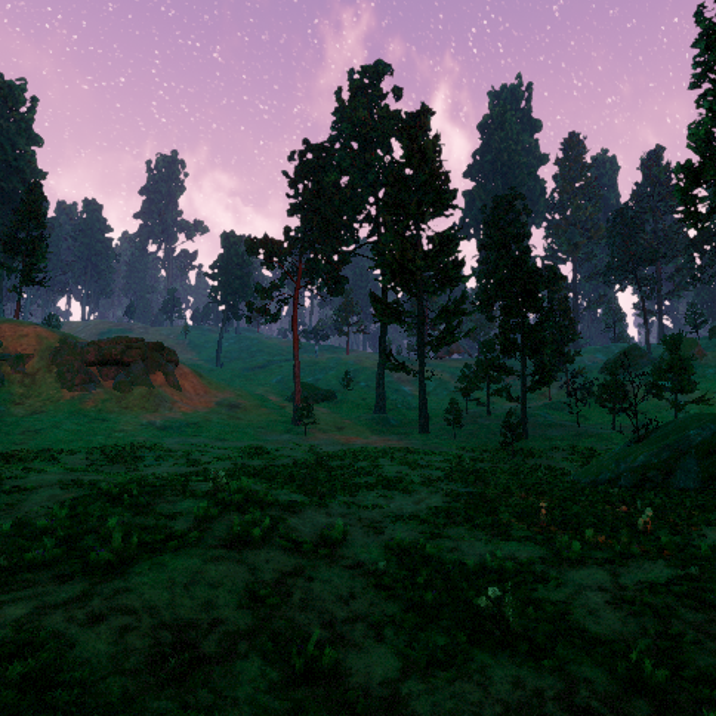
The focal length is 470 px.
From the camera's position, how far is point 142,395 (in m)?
48.2

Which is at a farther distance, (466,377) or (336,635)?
(466,377)

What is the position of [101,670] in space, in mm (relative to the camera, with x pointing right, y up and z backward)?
(-2808, -3425, -5331)

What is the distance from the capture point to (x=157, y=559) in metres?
7.76

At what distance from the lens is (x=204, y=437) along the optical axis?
1601 inches

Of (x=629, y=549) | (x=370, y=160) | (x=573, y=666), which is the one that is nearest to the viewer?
(x=573, y=666)

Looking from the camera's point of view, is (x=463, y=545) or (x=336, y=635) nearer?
(x=336, y=635)

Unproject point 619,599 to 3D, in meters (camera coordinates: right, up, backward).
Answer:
(4.84, -4.47, -8.68)

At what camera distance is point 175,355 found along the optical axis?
56.0 metres

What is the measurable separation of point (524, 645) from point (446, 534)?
6501mm

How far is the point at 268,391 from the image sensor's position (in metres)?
67.5

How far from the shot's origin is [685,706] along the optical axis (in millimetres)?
5552

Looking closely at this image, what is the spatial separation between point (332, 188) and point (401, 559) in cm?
4619

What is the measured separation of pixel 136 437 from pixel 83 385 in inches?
548

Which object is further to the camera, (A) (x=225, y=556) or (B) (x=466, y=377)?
(B) (x=466, y=377)

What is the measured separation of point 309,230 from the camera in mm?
50665

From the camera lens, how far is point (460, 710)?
5.58 meters

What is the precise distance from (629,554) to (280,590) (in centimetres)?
843

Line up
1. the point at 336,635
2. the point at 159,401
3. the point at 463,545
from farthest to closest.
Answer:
1. the point at 159,401
2. the point at 463,545
3. the point at 336,635

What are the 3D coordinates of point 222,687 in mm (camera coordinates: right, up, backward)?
(-1567, -3818, -5605)

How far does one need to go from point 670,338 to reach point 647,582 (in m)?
36.6

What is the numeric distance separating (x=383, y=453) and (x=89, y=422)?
82.1ft

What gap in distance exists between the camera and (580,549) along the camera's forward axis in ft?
37.2
